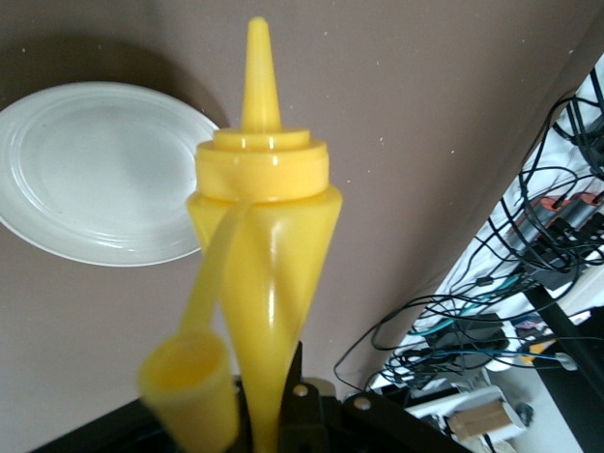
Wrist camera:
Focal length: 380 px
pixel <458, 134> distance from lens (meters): 0.40
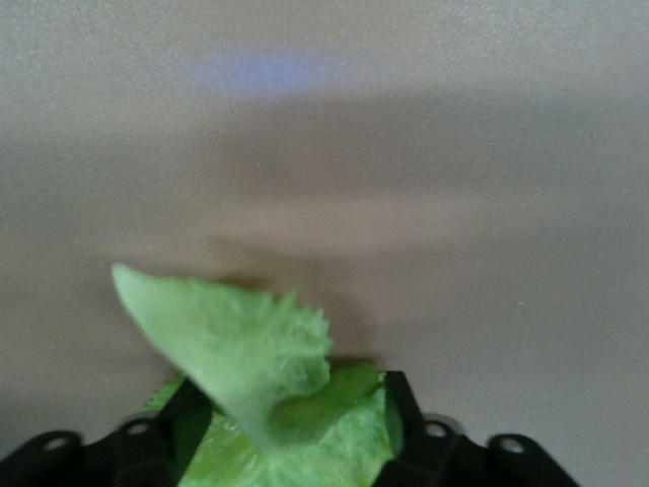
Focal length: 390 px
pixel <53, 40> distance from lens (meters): 0.11
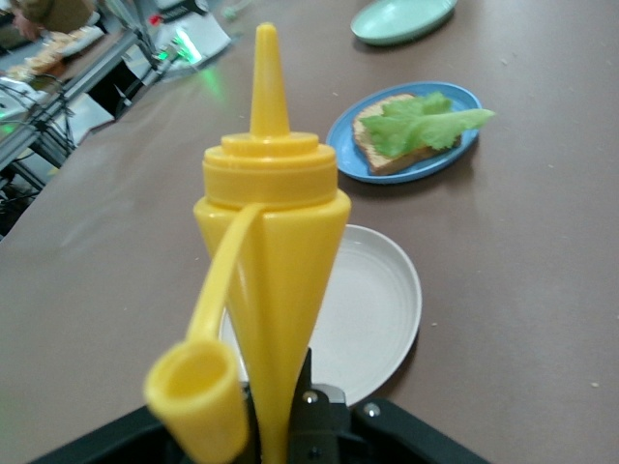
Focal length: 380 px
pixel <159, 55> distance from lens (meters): 1.00
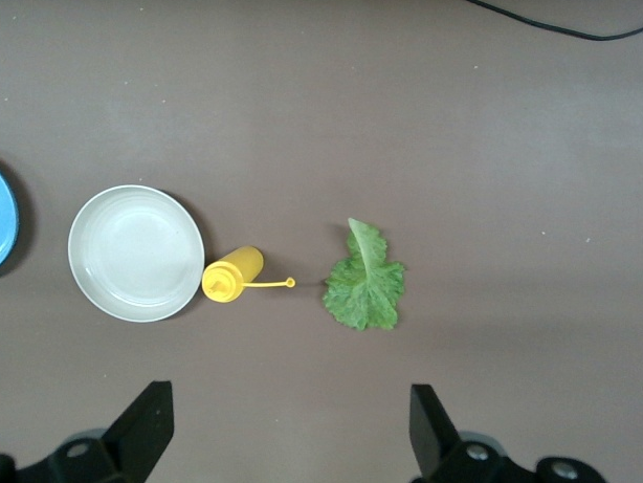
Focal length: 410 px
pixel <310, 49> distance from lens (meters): 0.55
